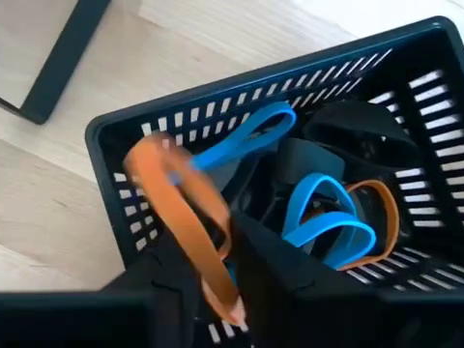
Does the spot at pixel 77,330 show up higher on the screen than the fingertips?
no

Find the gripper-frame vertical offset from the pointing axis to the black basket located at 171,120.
up: 3.1 cm

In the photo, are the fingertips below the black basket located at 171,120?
yes

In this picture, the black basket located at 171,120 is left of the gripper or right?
left

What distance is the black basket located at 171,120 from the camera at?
12.8 cm

